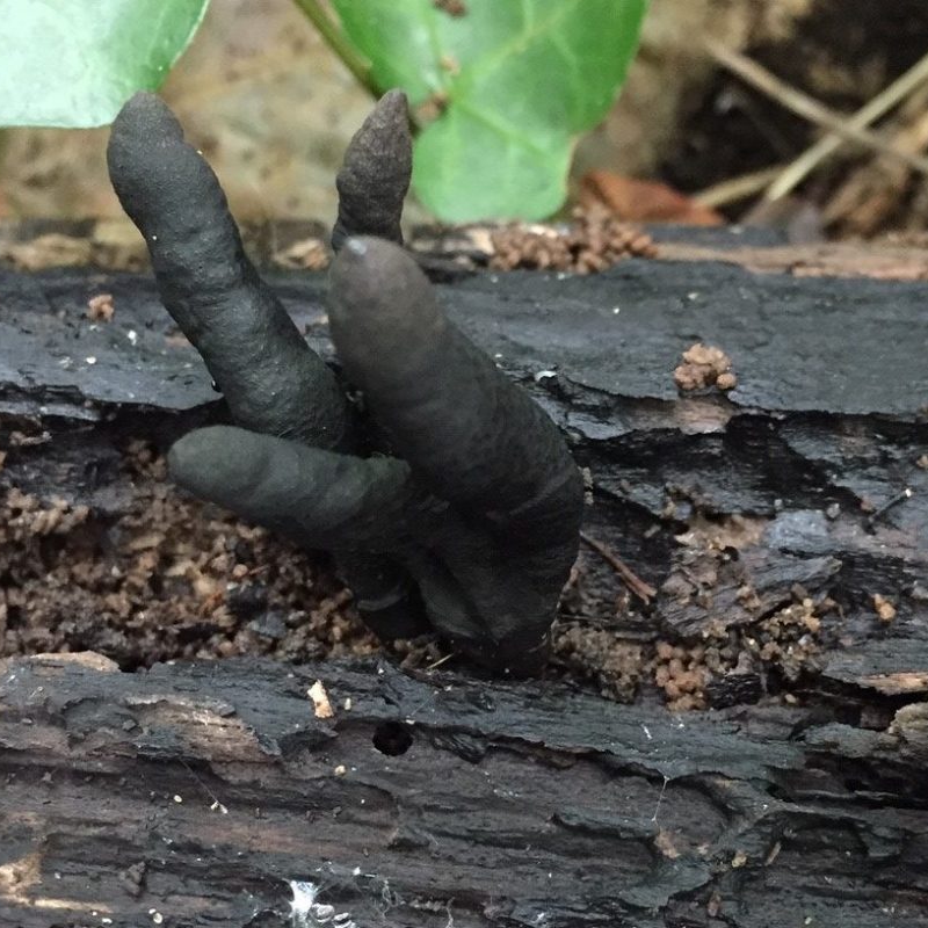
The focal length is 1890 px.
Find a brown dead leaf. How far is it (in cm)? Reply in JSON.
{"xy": [644, 201], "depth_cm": 25.3}
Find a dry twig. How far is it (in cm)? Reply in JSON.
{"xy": [870, 139], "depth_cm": 26.0}
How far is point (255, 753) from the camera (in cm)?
17.7
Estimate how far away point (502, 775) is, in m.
0.18
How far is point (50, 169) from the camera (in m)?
0.24
